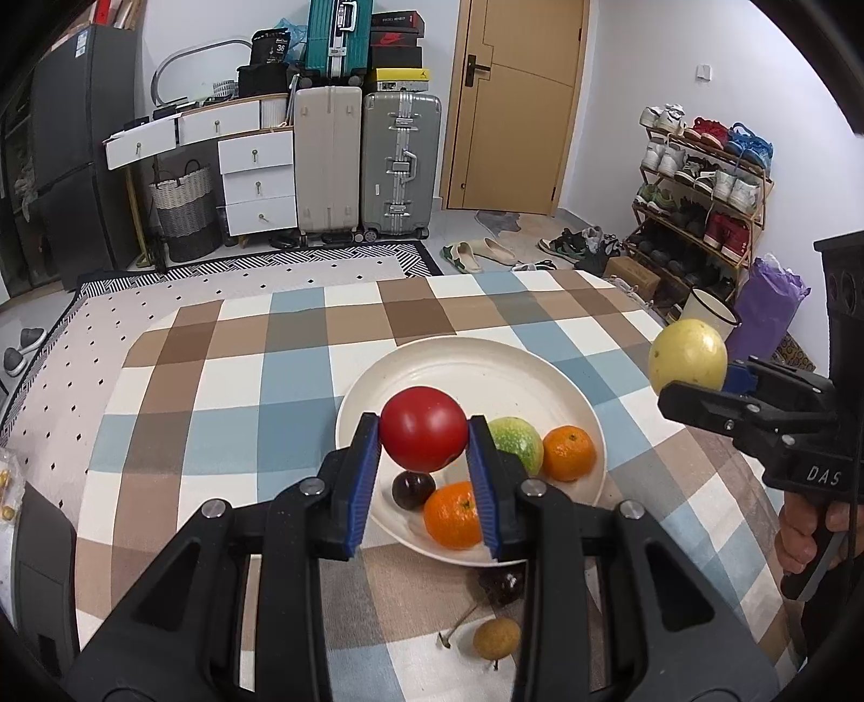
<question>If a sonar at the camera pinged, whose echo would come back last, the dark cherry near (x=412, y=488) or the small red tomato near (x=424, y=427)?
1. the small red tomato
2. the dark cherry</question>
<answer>2. the dark cherry</answer>
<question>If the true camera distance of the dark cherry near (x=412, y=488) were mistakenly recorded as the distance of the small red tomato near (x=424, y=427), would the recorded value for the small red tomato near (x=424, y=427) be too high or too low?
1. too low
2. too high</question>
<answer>2. too high</answer>
